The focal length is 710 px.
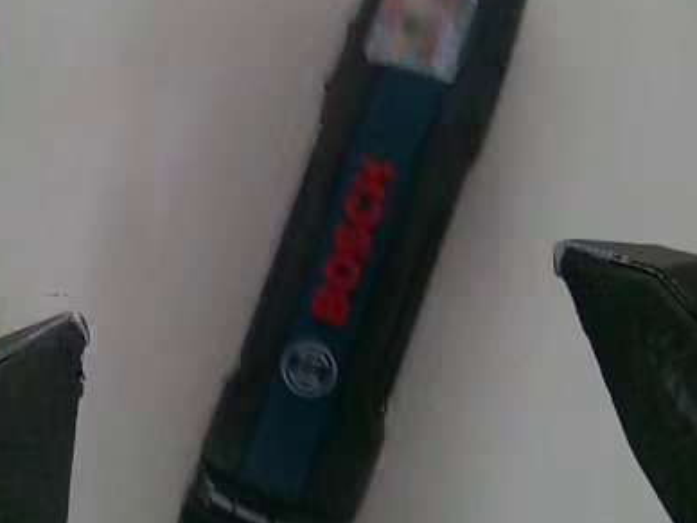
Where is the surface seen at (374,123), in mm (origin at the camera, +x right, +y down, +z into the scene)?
(5, -29, 150)

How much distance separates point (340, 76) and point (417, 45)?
1.8cm

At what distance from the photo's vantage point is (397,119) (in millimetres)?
150

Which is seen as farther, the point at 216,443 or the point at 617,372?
the point at 216,443

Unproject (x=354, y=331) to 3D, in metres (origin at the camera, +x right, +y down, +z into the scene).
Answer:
(0.001, 0.014, 0.145)

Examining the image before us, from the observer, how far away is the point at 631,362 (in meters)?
0.089

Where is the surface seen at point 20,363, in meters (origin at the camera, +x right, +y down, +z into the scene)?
(-0.039, 0.012, 0.079)

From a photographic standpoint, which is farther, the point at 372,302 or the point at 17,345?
the point at 372,302

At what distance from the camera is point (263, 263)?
17.8 cm

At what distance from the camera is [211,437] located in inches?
5.89

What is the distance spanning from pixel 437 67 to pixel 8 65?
12.1 centimetres

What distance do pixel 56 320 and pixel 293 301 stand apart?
0.192 ft

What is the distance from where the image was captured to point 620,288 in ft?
0.294

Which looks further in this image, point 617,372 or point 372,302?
point 372,302

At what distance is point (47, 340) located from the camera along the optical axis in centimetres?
8.9

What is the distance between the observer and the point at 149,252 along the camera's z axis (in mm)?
180

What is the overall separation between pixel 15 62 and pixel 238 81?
0.065 m

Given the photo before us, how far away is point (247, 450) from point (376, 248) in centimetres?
4.9

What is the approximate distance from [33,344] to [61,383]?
0.43 inches

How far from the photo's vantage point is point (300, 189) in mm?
157

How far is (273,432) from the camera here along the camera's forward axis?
143 mm
